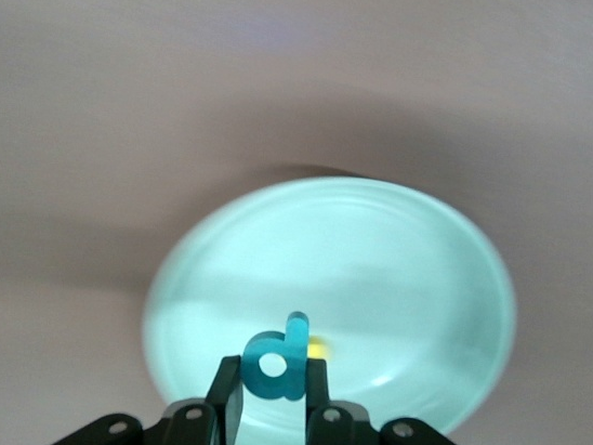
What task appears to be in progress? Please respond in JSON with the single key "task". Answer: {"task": "moving a blue letter with a gripper above a plate"}
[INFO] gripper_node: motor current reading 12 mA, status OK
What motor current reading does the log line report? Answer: The log line reports a motor current reading of 12 mA.
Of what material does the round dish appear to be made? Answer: Smooth, probably plastic.
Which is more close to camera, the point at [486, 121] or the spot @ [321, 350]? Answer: point at [486, 121]
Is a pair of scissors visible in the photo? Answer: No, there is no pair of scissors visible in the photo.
